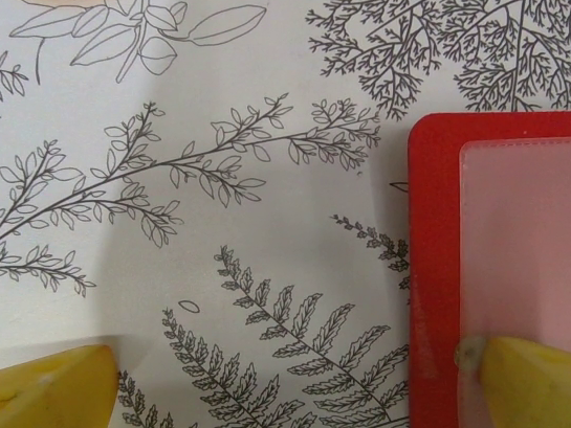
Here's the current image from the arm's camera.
Tell me the distance from the viewpoint to the surface at <478, 348>.
A) 39 cm
B) 9 cm
C) 19 cm
B
The surface at <97, 24> — depth?
A) 22 cm
B) 10 cm
B
how far away is the surface at <271, 165> from the surface at <33, 88>
A) 1 cm
B) 2 cm
C) 4 cm
D) 6 cm
D
